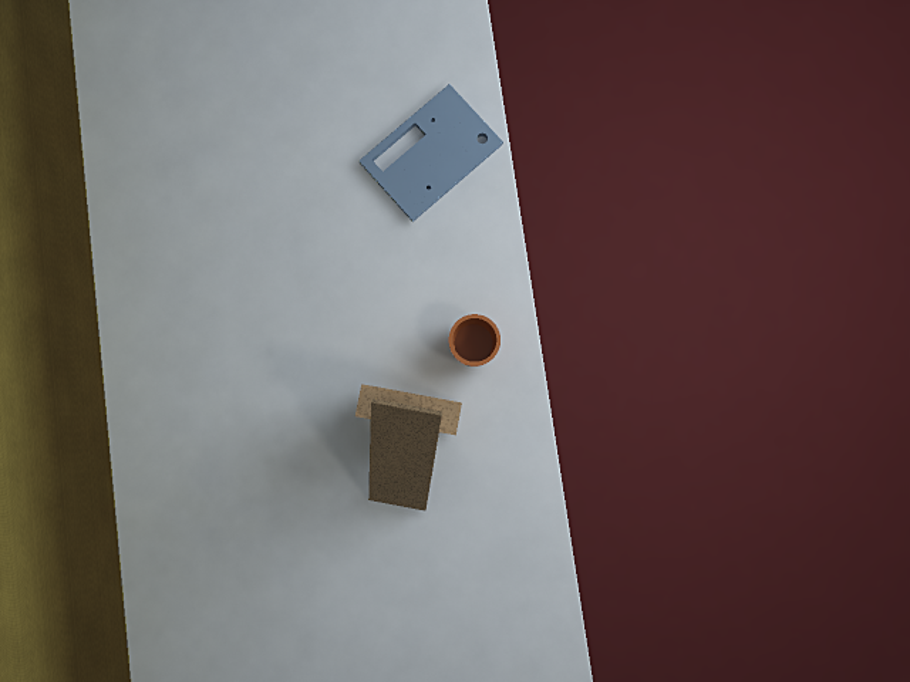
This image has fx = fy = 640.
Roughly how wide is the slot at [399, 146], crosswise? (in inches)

0.8

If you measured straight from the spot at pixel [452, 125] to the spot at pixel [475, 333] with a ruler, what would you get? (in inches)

10.3

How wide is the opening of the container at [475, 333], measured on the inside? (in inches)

2.0

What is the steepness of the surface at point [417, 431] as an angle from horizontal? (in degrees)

53

